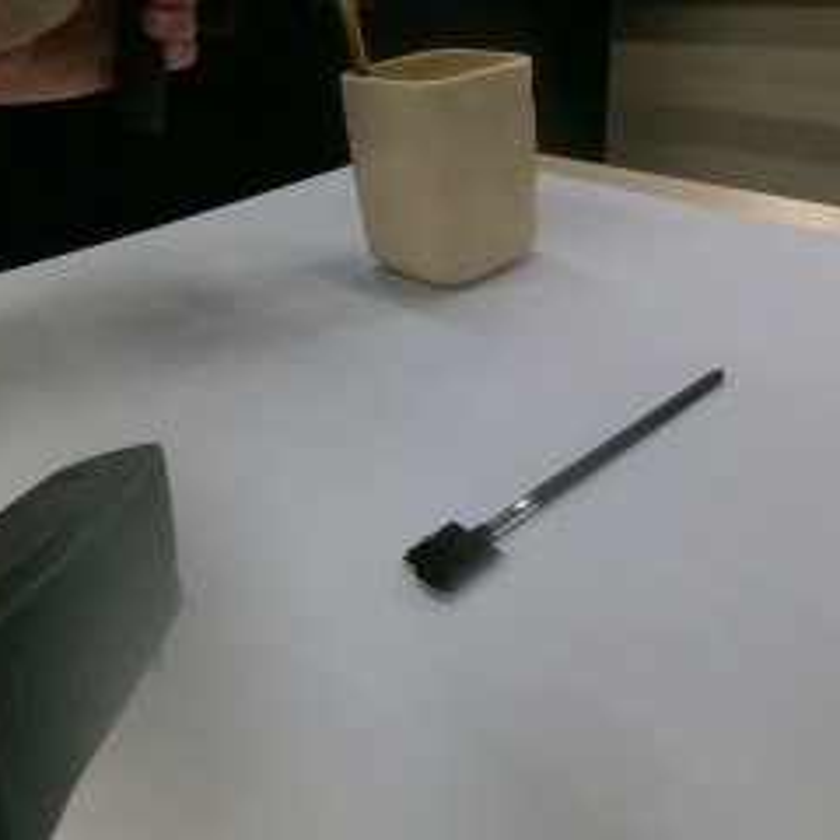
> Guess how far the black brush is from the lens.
Around 27.5cm.
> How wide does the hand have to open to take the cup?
Around 9.8cm.
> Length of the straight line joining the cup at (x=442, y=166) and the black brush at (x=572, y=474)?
Around 18.7cm.
